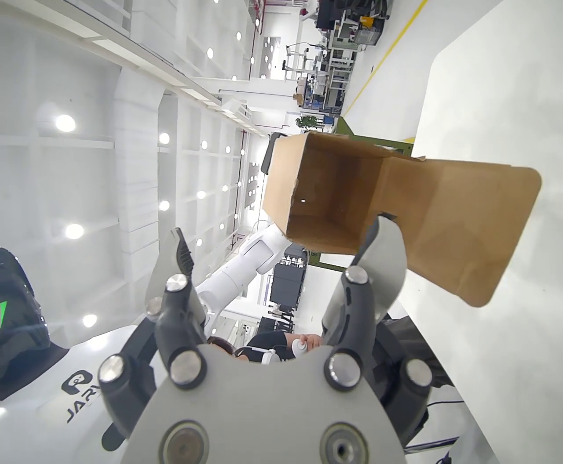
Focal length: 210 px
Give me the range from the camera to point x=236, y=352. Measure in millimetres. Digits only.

841

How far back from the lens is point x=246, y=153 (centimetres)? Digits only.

683.9

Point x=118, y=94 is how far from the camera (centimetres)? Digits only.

348.3

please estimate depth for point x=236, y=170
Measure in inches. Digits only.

266.4

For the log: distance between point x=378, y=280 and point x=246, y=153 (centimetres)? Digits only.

717.3

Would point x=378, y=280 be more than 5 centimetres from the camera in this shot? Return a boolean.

True

